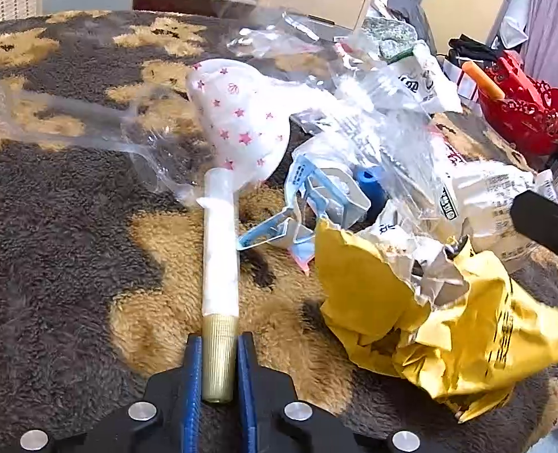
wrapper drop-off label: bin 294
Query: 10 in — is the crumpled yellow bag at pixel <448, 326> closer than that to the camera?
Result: Yes.
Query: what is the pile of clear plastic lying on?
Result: It's lying on the brown and tan fuzzy blanket.
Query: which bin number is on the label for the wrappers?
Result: bin 294
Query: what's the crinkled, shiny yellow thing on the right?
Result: a crumpled wrapper
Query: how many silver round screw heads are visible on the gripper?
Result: four
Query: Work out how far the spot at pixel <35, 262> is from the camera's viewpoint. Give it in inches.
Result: 5 in.
